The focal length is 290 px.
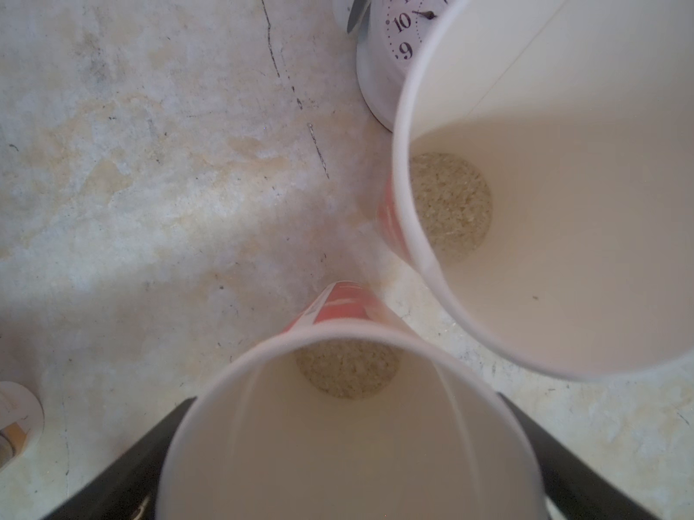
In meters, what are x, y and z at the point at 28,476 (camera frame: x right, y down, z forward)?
(-0.265, 0.167, 0.238)

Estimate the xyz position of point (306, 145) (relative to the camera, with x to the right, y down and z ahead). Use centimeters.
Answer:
(-3.2, -8.4, 22.8)

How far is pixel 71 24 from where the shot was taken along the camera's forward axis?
21.9cm

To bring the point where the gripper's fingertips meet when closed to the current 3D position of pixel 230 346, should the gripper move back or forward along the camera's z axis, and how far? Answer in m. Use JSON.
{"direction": "forward", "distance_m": 0.140}

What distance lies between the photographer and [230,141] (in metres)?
0.227

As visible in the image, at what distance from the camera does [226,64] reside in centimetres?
22.4

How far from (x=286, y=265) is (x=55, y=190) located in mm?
193

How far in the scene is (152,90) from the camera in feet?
0.733

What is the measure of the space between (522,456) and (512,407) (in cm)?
3.5

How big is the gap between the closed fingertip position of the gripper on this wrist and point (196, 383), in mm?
193

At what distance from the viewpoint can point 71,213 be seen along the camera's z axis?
0.746 ft

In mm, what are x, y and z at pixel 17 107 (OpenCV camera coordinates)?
(-261, -112, 222)

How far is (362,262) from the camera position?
0.235 metres

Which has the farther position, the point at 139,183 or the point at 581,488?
the point at 139,183

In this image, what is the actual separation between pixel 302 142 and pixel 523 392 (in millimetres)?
261

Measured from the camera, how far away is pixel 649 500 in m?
0.252

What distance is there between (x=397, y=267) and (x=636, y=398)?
0.222m

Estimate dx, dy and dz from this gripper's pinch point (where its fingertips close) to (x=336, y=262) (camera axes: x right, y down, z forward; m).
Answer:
(-0.007, -0.047, 0.138)

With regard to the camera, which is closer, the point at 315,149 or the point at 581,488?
the point at 581,488

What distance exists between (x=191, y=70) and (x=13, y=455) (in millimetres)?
304

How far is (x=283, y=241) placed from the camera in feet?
0.762

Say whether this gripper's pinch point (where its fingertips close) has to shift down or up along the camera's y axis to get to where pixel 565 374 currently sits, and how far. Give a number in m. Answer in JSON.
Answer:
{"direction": "up", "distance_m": 0.026}

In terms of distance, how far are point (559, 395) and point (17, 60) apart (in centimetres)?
50.0

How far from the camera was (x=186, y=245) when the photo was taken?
0.231 metres
